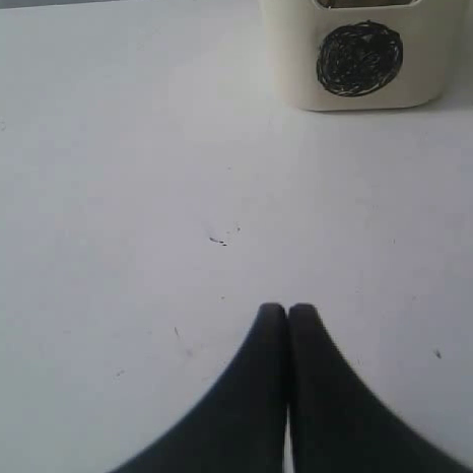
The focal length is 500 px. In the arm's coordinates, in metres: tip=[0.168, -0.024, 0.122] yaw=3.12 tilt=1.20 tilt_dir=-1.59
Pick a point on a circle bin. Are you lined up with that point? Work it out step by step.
Circle bin: at (363, 57)
Going straight down, the gripper lands: below the image
Gap right in the image ≈ 0.058 m
Gap up in the image ≈ 0.273 m
Image right, in the arm's axes = (cos(yaw), sin(yaw)) = (cos(3.12), sin(3.12)) = (-1.000, 0.022)
Image up, in the arm's axes = (-sin(yaw), cos(yaw)) = (-0.022, -1.000)
Move = gap right * image right + gap up * image up = 0.058 * (-1.000, 0.022) + 0.273 * (-0.022, -1.000) = (-0.064, -0.272) m
New position = tip + move = (0.168, -0.024) + (-0.064, -0.272) = (0.104, -0.296) m
Distance to move = sqrt((-0.064)^2 + (-0.272)^2) = 0.279 m
Lined up (within 0.02 m)? 0.279 >= 0.02, so no
